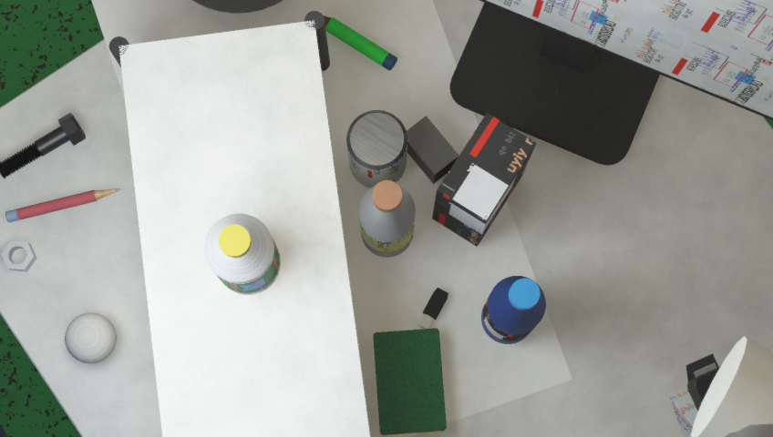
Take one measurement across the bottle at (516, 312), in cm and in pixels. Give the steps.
True size ≈ 5.8 cm
Edge pixels: (490, 293), (535, 326)
Size in the image = √((535 - 490)² + (326 - 293)²) = 56 px
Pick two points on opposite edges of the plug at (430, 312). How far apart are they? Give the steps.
True size ≈ 4.6 cm
Edge pixels: (423, 327), (442, 291)
Size in the image = √((442 - 423)² + (327 - 291)²) = 41 px
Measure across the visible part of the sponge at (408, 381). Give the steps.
True size ≈ 7.3 cm
Edge pixels: (376, 384), (442, 379)
Size in the image = √((442 - 376)² + (384 - 379)²) = 66 px
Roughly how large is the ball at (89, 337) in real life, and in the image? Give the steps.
True size ≈ 5.5 cm
Edge pixels: (65, 337), (116, 337)
Size in the image = 116 - 65 = 51 px
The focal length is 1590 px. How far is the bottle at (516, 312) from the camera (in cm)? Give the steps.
Depth = focal length × true size / size in the image = 1590 × 5.8 / 56 = 164.7 cm
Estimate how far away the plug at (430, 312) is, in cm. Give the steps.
Depth = focal length × true size / size in the image = 1590 × 4.6 / 41 = 178.4 cm
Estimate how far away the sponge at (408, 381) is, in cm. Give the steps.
Depth = focal length × true size / size in the image = 1590 × 7.3 / 66 = 175.9 cm
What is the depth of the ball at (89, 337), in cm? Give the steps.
Depth = focal length × true size / size in the image = 1590 × 5.5 / 51 = 171.5 cm
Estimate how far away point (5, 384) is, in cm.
250.6
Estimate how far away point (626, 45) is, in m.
1.652
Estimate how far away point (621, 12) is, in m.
1.565
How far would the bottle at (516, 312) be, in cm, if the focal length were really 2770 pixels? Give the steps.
Depth = focal length × true size / size in the image = 2770 × 5.8 / 56 = 286.9 cm
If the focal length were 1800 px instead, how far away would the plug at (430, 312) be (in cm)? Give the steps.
Depth = focal length × true size / size in the image = 1800 × 4.6 / 41 = 202.0 cm
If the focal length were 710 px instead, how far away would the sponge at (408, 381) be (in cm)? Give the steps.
Depth = focal length × true size / size in the image = 710 × 7.3 / 66 = 78.5 cm
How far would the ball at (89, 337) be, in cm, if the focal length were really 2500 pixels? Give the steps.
Depth = focal length × true size / size in the image = 2500 × 5.5 / 51 = 269.6 cm
